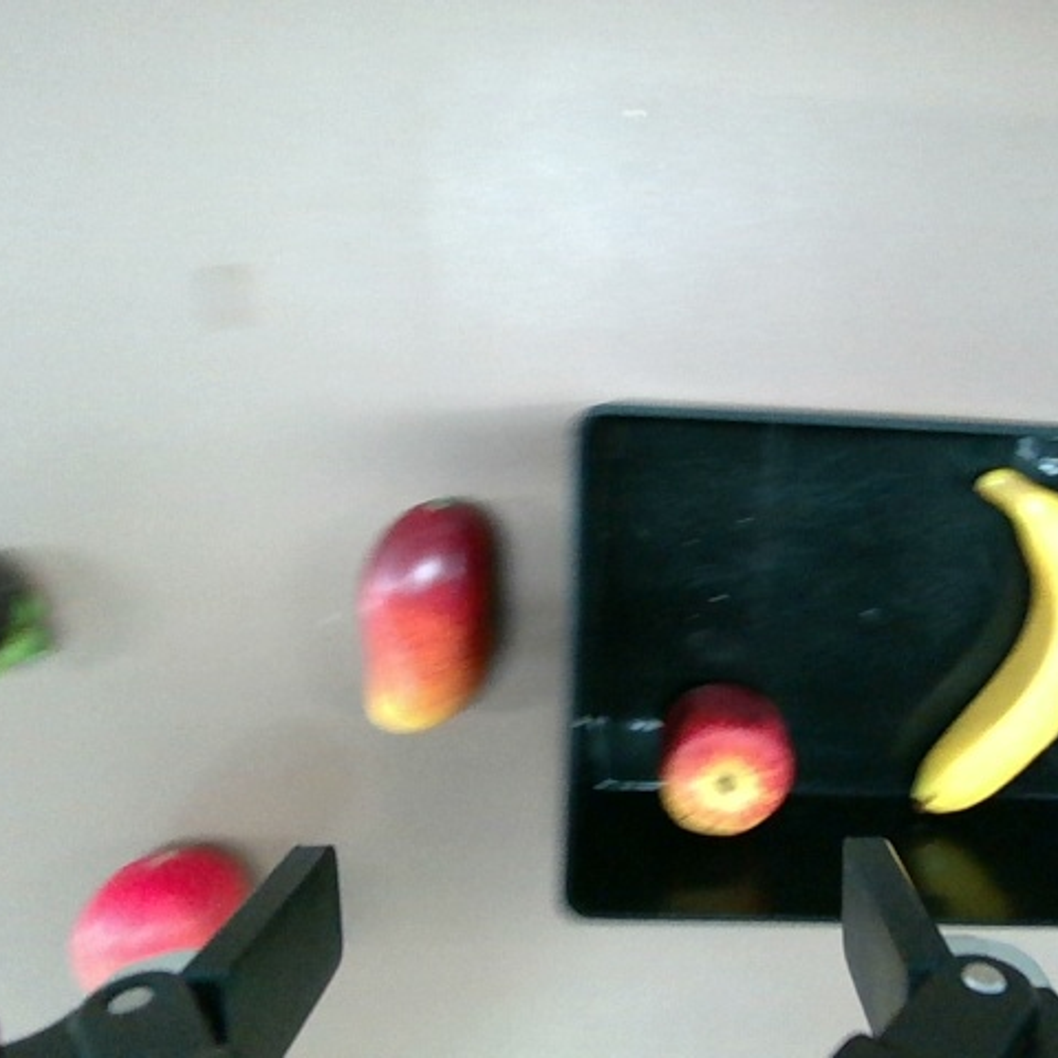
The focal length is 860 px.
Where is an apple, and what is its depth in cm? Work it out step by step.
Pixel: (726, 761)
Endpoints: (727, 686), (727, 836)
Size in pixels = 836 - 686 = 150 px
Real size ≈ 7.6 cm
Distance from the camera = focal length * real size / size in pixels = 860 * 7.6 / 150 = 43.6 cm
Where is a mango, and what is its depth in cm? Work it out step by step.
Pixel: (426, 613)
Endpoints: (427, 503), (427, 726)
Size in pixels = 726 - 503 = 223 px
Real size ≈ 11.1 cm
Distance from the camera = focal length * real size / size in pixels = 860 * 11.1 / 223 = 42.8 cm
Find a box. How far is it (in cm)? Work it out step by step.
Pixel: (600, 662)
Endpoints: (938, 916), (958, 423)
Size in pixels = sqrt((958 - 938)^2 + (916 - 423)^2) = 493 px
Real size ≈ 24.8 cm
Distance from the camera = focal length * real size / size in pixels = 860 * 24.8 / 493 = 43.3 cm
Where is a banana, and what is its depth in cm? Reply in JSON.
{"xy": [1028, 640], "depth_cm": 46.8}
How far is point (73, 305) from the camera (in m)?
0.411
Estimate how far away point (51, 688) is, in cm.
46.4
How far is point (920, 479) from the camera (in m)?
0.450
